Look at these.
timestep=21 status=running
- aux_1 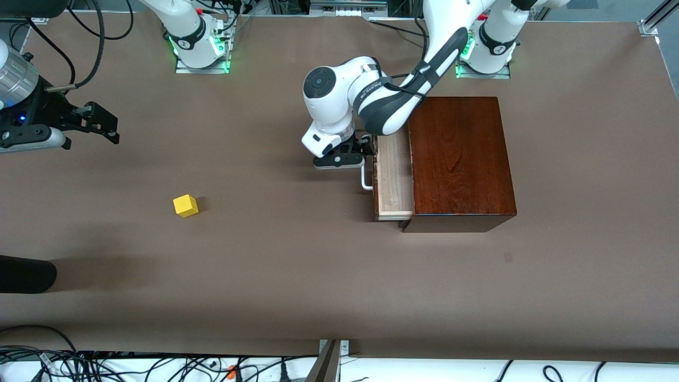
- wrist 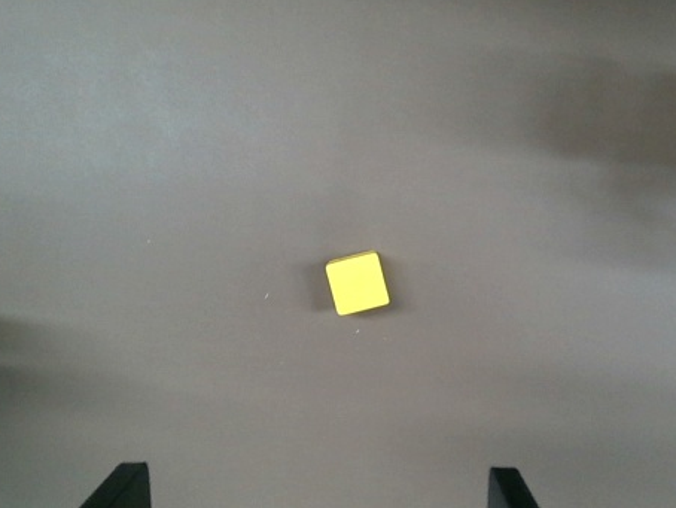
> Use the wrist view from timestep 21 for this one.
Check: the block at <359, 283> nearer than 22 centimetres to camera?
no
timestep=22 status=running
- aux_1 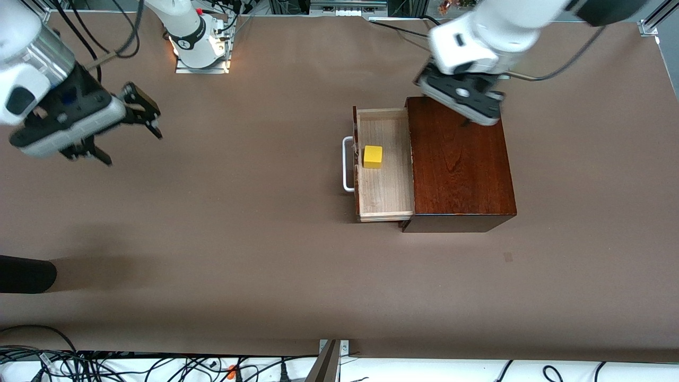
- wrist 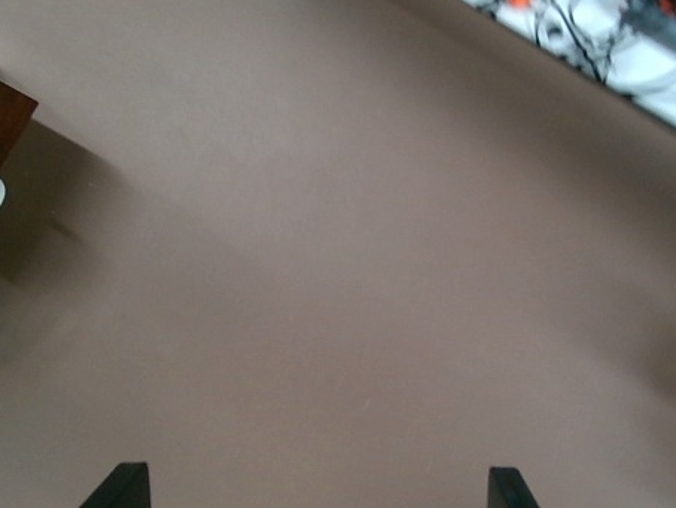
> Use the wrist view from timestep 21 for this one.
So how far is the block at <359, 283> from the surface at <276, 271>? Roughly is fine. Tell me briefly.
Around 10 centimetres.
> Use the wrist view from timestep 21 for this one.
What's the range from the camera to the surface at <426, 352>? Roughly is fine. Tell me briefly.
Approximately 58 centimetres.
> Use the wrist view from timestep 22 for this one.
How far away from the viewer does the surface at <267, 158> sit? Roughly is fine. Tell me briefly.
It's 67 centimetres away.
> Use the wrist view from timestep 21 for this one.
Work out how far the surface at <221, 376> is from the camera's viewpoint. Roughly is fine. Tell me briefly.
Its depth is about 60 centimetres.
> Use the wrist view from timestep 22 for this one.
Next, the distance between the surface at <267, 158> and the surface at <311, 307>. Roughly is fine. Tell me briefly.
Best guess: 18 centimetres.
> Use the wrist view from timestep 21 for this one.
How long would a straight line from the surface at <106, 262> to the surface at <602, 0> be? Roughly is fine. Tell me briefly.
Best guess: 56 centimetres.
